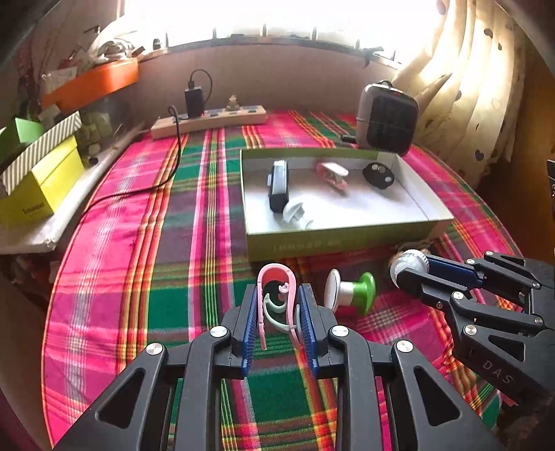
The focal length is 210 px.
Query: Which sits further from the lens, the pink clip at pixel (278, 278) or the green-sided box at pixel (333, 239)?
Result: The green-sided box, by depth.
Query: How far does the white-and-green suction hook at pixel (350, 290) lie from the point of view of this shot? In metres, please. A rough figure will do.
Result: 0.14m, roughly.
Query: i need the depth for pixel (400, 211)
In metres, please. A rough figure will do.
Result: That's 0.24m.
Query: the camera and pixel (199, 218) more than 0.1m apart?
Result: Yes.
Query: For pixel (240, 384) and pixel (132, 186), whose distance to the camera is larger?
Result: The farther one is pixel (132, 186).
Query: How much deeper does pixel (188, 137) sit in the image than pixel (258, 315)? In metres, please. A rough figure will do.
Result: Close to 0.27m.
